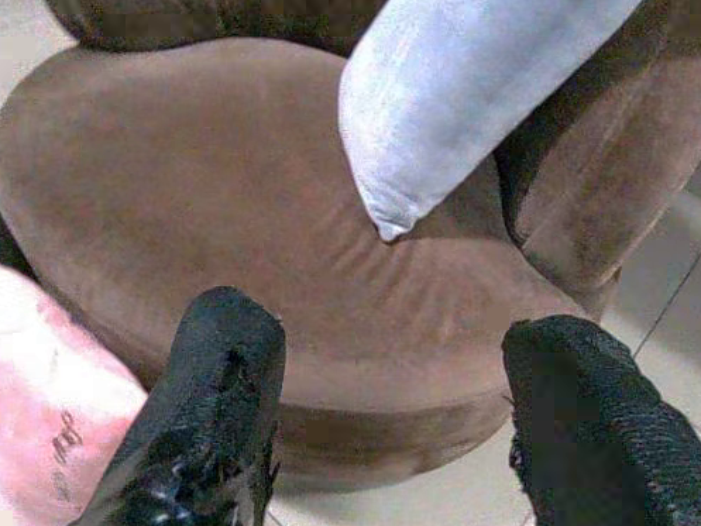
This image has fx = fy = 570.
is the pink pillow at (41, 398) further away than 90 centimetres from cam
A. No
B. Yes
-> A
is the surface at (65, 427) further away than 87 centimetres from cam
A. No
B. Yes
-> A
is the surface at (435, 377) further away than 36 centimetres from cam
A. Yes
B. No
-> A
